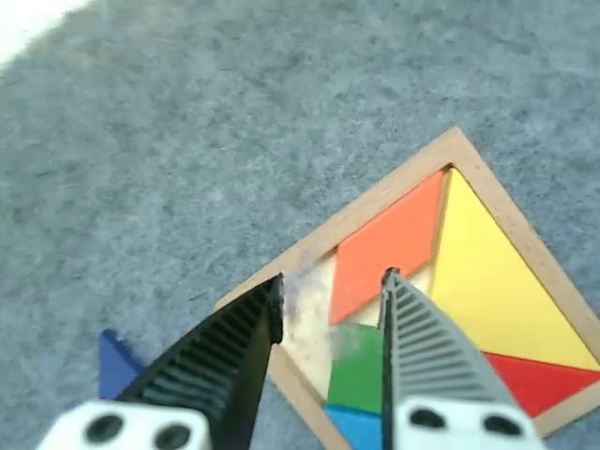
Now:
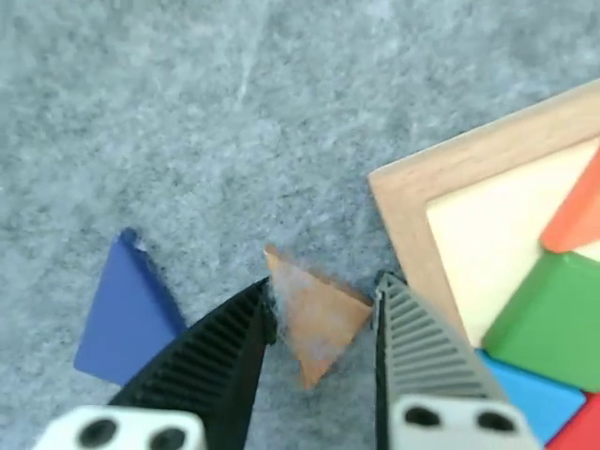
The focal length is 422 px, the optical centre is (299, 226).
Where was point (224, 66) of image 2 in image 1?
[149, 234]
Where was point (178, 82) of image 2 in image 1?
[128, 245]
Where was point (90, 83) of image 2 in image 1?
[84, 252]
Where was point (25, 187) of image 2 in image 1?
[53, 313]
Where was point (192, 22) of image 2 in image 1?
[131, 215]
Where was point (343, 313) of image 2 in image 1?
hidden
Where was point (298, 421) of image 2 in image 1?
out of view
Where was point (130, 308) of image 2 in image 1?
[110, 380]
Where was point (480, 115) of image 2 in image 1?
[287, 239]
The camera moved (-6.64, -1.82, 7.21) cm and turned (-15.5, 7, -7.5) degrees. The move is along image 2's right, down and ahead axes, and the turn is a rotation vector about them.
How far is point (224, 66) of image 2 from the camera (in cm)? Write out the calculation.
Same point in image 1: (149, 234)
Lens distortion: small
Without the rotation = (149, 234) rotated by (15.5, -7, 7.5) degrees = (89, 89)
Parallax in x = 89 - 224 = -135 px
Pixels from centre = 89 - 299 = -210 px
Depth = (focal length * move right - pixels from centre * move ahead) / parallax = (422 * (-6.64) - (-210) * 7.21) / (-135) = (-2802.08 - (-1514.1)) / (-135) = -1287.98 / (-135) = 9.5 cm
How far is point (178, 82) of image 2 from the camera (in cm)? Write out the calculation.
Same point in image 1: (128, 245)
Lens distortion: small
Without the rotation = (128, 245) rotated by (15.5, -7, 7.5) degrees = (64, 98)
Parallax in x = 64 - 178 = -114 px
Pixels from centre = 64 - 299 = -235 px
Depth = (focal length * move right - pixels from centre * move ahead) / parallax = (422 * (-6.64) - (-235) * 7.21) / (-114) = (-2802.08 - (-1694.35)) / (-114) = -1107.73 / (-114) = 9.7 cm
